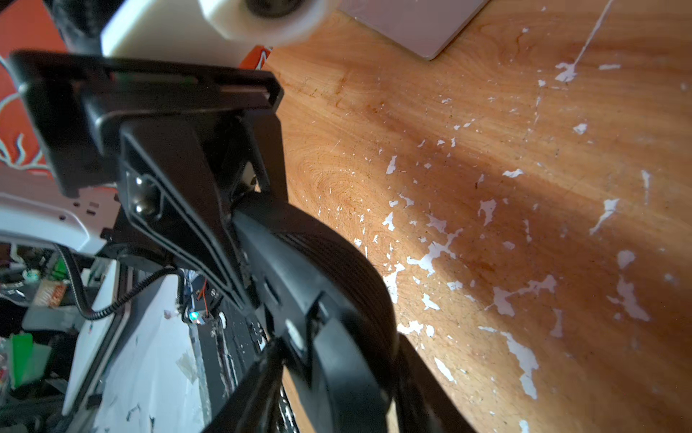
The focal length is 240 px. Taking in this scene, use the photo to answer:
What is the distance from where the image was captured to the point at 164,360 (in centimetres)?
41.6

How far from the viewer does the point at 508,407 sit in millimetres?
140

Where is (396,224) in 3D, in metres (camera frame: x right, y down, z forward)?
(0.053, 0.011, 0.223)

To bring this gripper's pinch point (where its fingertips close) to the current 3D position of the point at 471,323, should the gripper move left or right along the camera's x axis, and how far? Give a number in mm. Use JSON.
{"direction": "right", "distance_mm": 89}

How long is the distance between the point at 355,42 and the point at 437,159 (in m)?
0.244

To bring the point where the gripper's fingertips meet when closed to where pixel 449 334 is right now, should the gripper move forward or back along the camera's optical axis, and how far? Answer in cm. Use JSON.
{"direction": "forward", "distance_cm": 7.4}

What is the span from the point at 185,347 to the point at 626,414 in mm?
477

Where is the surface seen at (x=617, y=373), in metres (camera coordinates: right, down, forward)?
(0.138, 0.075, 0.120)

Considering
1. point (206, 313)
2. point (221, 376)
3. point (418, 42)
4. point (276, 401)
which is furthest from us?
point (206, 313)

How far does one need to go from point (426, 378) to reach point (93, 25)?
167mm

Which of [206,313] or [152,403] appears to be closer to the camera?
[206,313]

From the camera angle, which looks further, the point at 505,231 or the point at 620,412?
the point at 505,231

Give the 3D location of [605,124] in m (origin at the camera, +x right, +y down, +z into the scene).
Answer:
(0.169, -0.051, 0.153)

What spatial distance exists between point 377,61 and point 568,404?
33.7cm

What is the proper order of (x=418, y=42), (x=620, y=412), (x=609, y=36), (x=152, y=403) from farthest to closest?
(x=152, y=403)
(x=418, y=42)
(x=609, y=36)
(x=620, y=412)

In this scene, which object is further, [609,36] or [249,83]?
[609,36]

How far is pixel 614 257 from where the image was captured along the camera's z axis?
13.3 cm

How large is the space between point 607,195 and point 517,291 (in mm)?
73

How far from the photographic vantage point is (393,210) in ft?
0.752

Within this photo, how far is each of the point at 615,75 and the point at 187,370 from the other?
546 mm

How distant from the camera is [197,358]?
1.153 feet

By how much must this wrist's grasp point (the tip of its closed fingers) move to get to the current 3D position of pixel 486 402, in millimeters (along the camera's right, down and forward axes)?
(89, 57, 52)

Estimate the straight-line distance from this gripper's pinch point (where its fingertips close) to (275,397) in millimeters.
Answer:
27

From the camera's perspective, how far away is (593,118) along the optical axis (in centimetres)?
15.7

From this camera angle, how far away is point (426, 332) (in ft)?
0.588

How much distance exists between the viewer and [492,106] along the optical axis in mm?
201

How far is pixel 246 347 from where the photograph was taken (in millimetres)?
300
